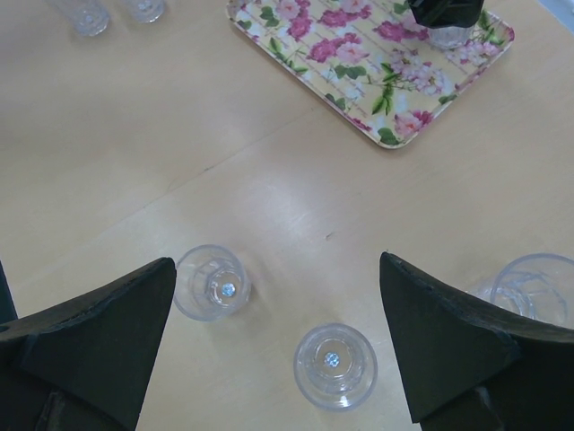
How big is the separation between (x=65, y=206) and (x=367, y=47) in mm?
404

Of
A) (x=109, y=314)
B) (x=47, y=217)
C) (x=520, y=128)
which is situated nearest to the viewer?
(x=109, y=314)

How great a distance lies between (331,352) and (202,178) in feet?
0.759

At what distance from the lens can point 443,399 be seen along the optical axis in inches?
3.48

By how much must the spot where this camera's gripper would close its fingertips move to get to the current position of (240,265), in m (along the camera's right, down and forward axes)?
(-0.041, 0.026, 0.189)

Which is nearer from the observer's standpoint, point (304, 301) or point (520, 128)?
point (304, 301)

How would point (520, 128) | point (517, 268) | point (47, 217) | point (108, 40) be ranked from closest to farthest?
point (517, 268), point (520, 128), point (47, 217), point (108, 40)

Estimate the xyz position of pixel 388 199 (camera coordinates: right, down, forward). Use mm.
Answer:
(105, -19, 373)

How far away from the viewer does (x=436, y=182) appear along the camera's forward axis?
373mm

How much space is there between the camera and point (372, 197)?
376 millimetres

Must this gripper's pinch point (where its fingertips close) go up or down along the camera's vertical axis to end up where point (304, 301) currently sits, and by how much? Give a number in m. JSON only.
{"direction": "down", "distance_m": 0.064}

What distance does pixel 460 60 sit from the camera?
40.7 centimetres

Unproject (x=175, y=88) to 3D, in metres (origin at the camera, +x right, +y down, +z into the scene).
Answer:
(-0.142, -0.162, 0.441)

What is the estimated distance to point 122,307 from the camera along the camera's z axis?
102mm

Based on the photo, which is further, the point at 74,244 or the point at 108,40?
the point at 108,40

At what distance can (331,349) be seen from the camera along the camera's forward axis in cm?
33.6

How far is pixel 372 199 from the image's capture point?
37.5cm

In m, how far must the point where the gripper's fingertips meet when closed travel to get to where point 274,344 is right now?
0.222

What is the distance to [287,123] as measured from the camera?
411mm

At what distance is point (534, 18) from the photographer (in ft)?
1.367

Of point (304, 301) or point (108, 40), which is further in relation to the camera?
point (108, 40)

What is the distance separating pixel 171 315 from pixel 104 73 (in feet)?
1.078

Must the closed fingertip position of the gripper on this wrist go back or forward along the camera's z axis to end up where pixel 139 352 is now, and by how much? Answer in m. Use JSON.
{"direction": "back", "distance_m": 0.036}

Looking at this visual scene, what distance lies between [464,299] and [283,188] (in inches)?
12.00

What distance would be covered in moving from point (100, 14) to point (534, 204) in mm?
582

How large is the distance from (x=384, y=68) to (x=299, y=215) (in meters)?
0.202

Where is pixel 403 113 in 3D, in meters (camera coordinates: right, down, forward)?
(0.128, -0.117, 0.396)
